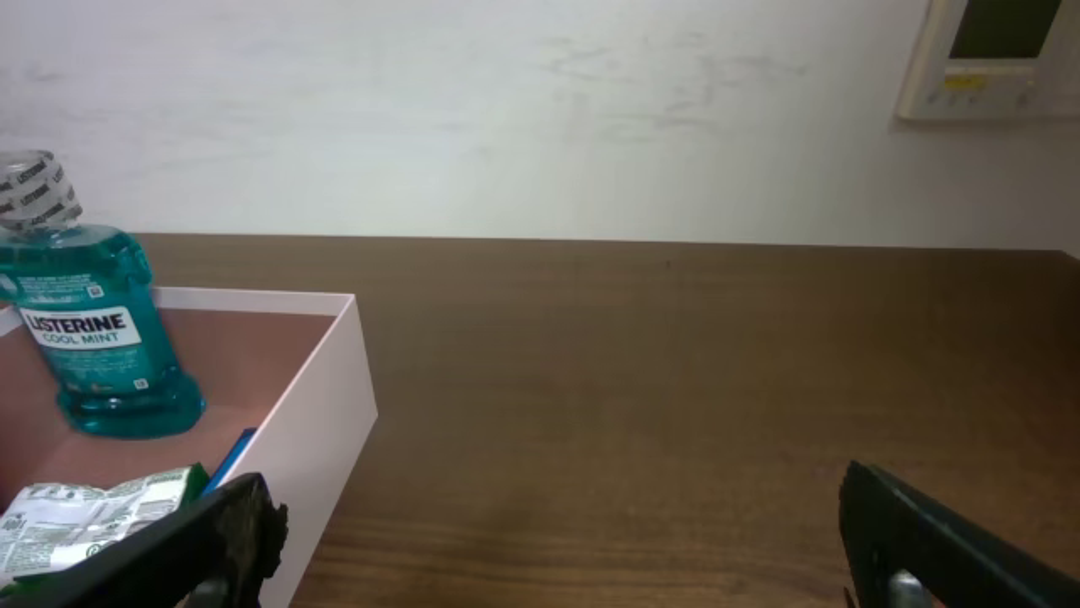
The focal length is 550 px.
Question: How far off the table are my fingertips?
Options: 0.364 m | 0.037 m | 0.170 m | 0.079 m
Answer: 0.170 m

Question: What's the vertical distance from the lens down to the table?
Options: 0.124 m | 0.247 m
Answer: 0.247 m

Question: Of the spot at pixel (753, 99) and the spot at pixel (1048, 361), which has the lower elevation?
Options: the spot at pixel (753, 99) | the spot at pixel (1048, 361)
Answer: the spot at pixel (1048, 361)

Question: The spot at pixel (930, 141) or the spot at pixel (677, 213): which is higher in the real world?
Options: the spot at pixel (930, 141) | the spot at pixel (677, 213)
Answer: the spot at pixel (930, 141)

